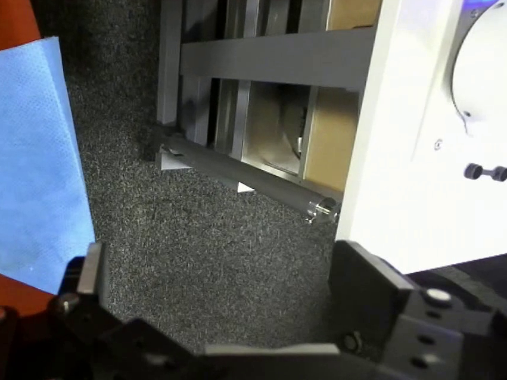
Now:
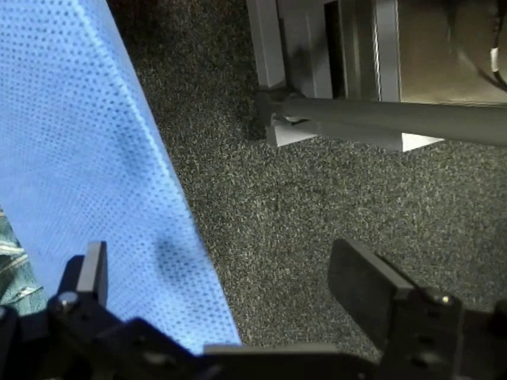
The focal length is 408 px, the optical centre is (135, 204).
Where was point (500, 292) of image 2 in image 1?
[298, 308]
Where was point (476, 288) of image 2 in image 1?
[283, 303]
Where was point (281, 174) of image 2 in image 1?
[161, 191]
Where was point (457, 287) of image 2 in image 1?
[271, 300]
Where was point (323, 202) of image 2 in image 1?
[188, 219]
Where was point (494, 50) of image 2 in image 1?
[299, 138]
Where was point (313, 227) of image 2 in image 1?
[178, 237]
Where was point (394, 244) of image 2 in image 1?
[233, 261]
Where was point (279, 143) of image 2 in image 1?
[163, 167]
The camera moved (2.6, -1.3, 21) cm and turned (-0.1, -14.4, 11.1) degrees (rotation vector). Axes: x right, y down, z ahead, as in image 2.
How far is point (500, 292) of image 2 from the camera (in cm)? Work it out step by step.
Match in image 1: (298, 308)
Lens distortion: small
Corrected for the turn = (298, 308) rotated by (0.1, 14.4, -11.1) degrees = (454, 274)
Shift in x = 454 - 500 = -46 px
Pixels from centre = 454 - 135 = 319 px
Depth = (focal length * move right - pixels from centre * move ahead) / shift = (408 * 2.6 - 319 * 21) / (-46) = (1060.8 - 6699) / (-46) = -5638.2 / (-46) = 122.6 cm
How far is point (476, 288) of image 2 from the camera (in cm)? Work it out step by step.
Match in image 1: (283, 303)
Lens distortion: small
Corrected for the turn = (283, 303) rotated by (0.1, 14.4, -11.1) degrees = (433, 271)
Shift in x = 433 - 476 = -43 px
Pixels from centre = 433 - 135 = 298 px
Depth = (focal length * move right - pixels from centre * move ahead) / shift = (408 * 2.6 - 298 * 21) / (-43) = (1060.8 - 6258) / (-43) = -5197.2 / (-43) = 120.9 cm
